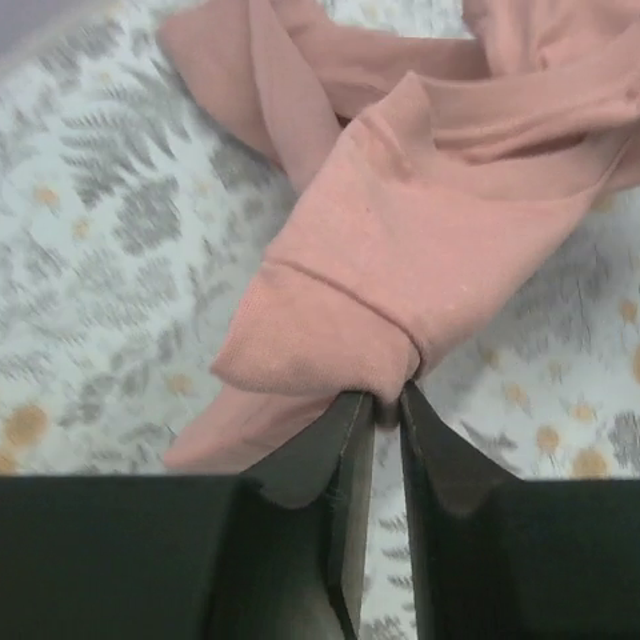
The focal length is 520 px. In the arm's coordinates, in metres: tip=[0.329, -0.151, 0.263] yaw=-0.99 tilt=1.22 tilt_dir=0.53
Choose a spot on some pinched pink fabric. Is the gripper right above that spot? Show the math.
Pinched pink fabric: at (480, 146)
Where the gripper would land: (383, 388)
Gap right in the picture ≈ 0.038 m
Gap up in the picture ≈ 0.100 m
Picture right, in the arm's axes = (cos(yaw), sin(yaw)) = (cos(-0.99), sin(-0.99)) = (0.549, -0.836)
Picture up, in the arm's axes = (-sin(yaw), cos(yaw)) = (0.836, 0.549)
Move = gap right × picture right + gap up × picture up = 0.038 × (0.549, -0.836) + 0.100 × (0.836, 0.549) = (0.104, 0.023) m
Goal = tip + move = (0.329, -0.151) + (0.104, 0.023) = (0.433, -0.128) m
Length of the move = √(0.104² + 0.023²) = 0.107 m
Lined up (within 0.02 m)? 0.107 ≥ 0.02, so no
